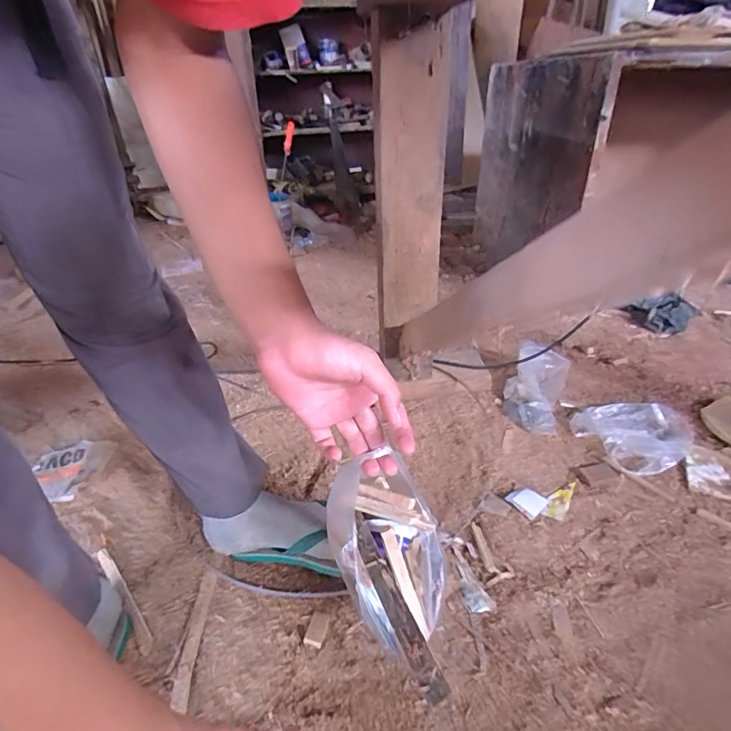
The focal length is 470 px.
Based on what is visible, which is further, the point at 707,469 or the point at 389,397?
the point at 707,469

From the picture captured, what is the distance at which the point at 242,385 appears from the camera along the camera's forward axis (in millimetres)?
1156

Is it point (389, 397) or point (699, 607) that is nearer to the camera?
point (389, 397)

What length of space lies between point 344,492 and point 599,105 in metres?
1.362

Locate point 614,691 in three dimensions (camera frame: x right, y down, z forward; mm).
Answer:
(305, 399, 571)

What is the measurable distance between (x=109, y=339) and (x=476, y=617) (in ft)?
2.000

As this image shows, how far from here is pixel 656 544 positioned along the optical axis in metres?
0.761

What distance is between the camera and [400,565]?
18.89 inches

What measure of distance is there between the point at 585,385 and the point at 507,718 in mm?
839

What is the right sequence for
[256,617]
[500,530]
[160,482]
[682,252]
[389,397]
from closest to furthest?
[682,252] → [389,397] → [256,617] → [500,530] → [160,482]

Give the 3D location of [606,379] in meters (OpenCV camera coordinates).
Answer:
(0.618, 0.037, 1.193)

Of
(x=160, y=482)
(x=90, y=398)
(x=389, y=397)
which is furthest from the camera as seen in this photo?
(x=90, y=398)

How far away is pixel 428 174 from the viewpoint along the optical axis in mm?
812

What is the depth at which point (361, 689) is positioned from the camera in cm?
57.6

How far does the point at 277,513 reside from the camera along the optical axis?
70.2 centimetres

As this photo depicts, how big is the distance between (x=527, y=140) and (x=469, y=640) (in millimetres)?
1700

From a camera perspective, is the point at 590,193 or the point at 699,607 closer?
the point at 699,607

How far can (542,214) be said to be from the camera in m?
1.576

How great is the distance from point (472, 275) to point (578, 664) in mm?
1482

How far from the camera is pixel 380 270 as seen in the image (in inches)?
36.14

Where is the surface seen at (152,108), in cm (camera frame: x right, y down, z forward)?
(-17.2, -20.7, 37.6)

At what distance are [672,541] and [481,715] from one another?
0.442 metres

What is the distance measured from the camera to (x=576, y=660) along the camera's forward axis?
1.970 feet
